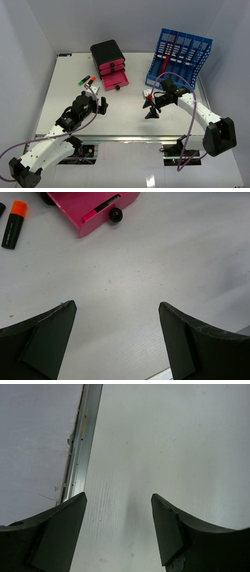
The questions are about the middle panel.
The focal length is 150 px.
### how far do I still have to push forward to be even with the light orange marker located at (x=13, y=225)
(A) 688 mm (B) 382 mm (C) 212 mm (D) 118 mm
(C) 212 mm

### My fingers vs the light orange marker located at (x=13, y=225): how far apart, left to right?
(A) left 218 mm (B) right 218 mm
(A) left 218 mm

